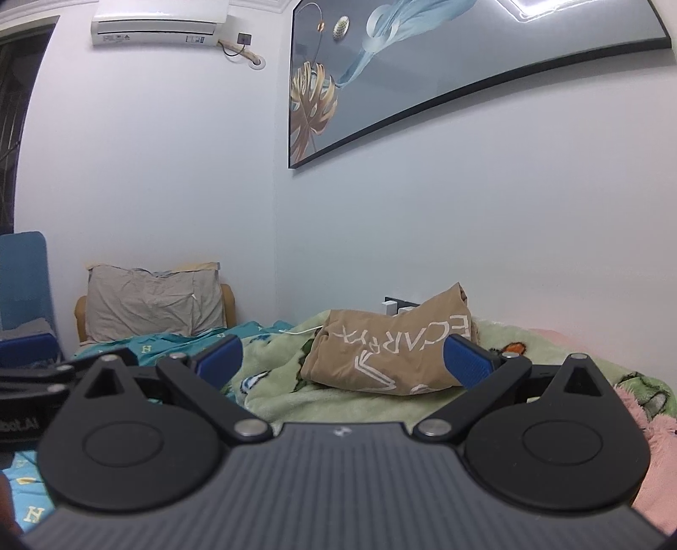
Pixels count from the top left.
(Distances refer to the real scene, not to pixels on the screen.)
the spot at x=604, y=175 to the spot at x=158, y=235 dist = 1.70 m
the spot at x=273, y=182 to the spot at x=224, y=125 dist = 0.44 m
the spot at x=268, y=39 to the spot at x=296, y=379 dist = 2.02 m
